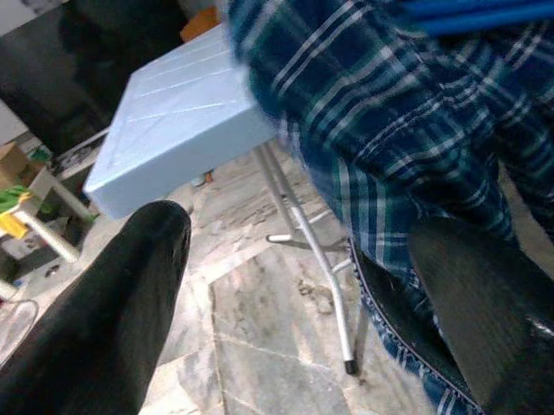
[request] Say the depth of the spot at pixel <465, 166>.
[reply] 11cm.
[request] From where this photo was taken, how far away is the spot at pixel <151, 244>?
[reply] 8cm.
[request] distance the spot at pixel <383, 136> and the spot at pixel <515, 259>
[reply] 5cm.
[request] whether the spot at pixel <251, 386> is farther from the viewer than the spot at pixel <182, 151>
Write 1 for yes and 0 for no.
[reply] 1
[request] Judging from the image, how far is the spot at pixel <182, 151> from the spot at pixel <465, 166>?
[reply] 30cm.
